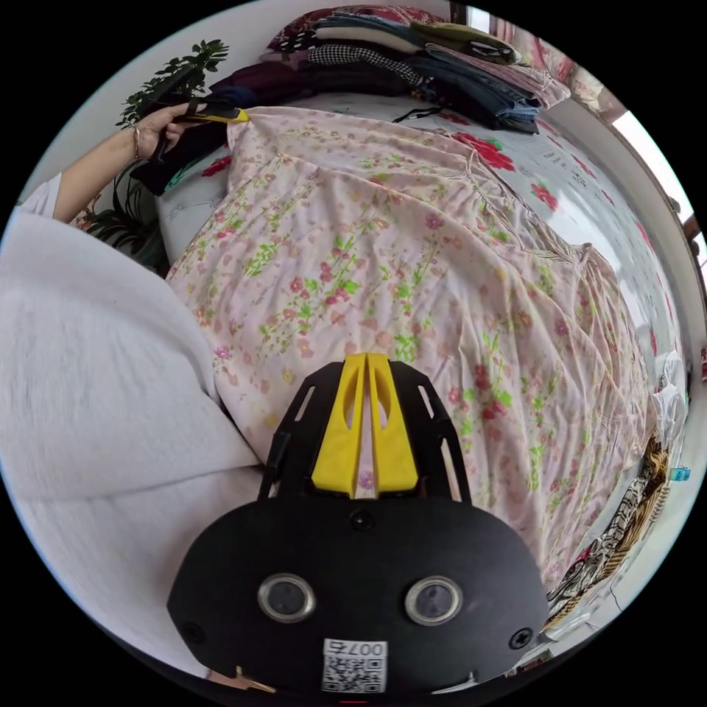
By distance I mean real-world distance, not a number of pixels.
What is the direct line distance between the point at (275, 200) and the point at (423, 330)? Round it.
Approx. 35 centimeters.

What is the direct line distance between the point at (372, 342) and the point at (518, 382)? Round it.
Approx. 21 centimeters.

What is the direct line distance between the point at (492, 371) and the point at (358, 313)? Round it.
Approx. 19 centimeters.

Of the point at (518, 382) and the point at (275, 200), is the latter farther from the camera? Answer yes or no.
Yes.

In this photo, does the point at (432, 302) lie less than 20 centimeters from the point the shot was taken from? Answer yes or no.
No.

